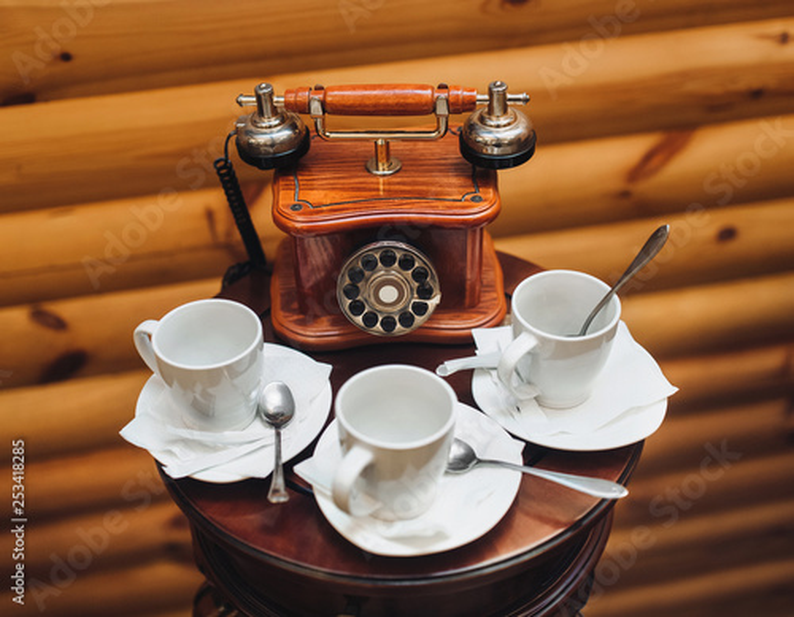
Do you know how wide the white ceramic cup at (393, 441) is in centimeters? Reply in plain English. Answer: 7.6cm or so.
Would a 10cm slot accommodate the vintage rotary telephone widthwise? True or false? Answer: false
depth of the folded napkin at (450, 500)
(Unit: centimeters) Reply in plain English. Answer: Roughly 82.3cm from the viewpoint.
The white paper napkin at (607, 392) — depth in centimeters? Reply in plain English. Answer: The depth is 90.1cm.
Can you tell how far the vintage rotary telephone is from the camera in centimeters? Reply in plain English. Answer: 91.8cm from the camera.
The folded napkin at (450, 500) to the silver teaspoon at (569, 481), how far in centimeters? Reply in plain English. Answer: Around 8.4cm, point to point.
